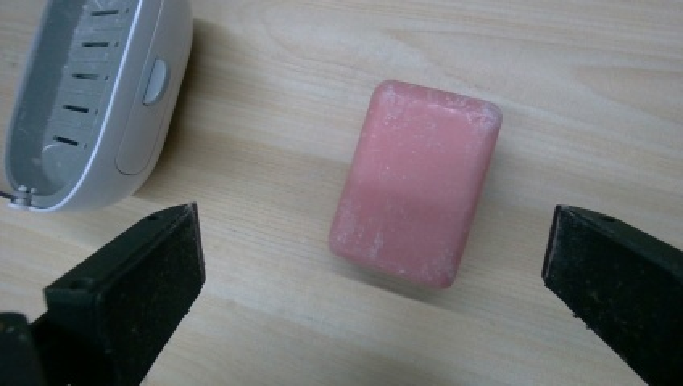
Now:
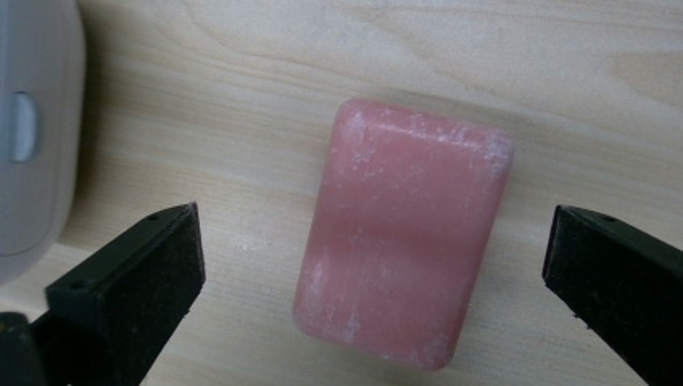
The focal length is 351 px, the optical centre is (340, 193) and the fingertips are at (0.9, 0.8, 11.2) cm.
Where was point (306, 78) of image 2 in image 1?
[348, 76]
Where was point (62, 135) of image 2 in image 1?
[171, 97]
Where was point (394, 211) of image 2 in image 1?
[414, 154]
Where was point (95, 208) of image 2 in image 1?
[172, 169]
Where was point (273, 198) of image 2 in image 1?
[315, 164]
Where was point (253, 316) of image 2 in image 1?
[290, 261]
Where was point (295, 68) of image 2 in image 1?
[341, 69]
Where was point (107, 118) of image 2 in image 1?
[192, 101]
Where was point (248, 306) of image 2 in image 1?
[286, 253]
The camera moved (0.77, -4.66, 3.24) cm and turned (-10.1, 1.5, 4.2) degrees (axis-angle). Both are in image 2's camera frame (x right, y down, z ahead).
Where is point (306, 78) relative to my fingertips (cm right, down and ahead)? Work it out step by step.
Same point in image 1: (348, 76)
Lens distortion: small
Without the rotation = (348, 76) rotated by (10.1, -1.5, -4.2) degrees = (327, 2)
Disparity in y = 2 - 78 = -76 px
Pixels from centre = 2 - 193 = -191 px
Depth = (focal length * move down - pixels from centre * move ahead) / disparity = (351 * (-4.66) - (-191) * 3.24) / (-76) = (-1635.66 - (-618.84)) / (-76) = -1016.82 / (-76) = 13.4 cm
Right of the camera = (x - centre x) * depth / focal length = (306 - 340) * 13.4 / 351 = -1.3 cm
Down from the camera = (y - centre y) * depth / focal length = (78 - 193) * 13.4 / 351 = -4.4 cm
Offset = (right, down, depth) - fingertips = (-1.3, -4.4, 13.4) - (0.9, 0.8, 11.2) = (-2.2, -5.2, 2.2) cm
Between the fingers? no
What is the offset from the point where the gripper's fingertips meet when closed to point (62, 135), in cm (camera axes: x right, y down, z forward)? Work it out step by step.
Same point in image 1: (171, 97)
Lens distortion: small
Without the rotation = (171, 97) rotated by (10.1, -1.5, -4.2) degrees = (139, 39)
Disparity in y = 39 - 135 = -96 px
Pixels from centre = 39 - 193 = -154 px
Depth = (focal length * move down - pixels from centre * move ahead) / disparity = (351 * (-4.66) - (-154) * 3.24) / (-96) = (-1635.66 - (-498.96)) / (-96) = -1136.7 / (-96) = 11.8 cm
Right of the camera = (x - centre x) * depth / focal length = (62 - 340) * 11.8 / 351 = -9.3 cm
Down from the camera = (y - centre y) * depth / focal length = (135 - 193) * 11.8 / 351 = -1.9 cm
Offset = (right, down, depth) - fingertips = (-9.3, -1.9, 11.8) - (0.9, 0.8, 11.2) = (-10.2, -2.7, 0.6) cm
Between the fingers? no
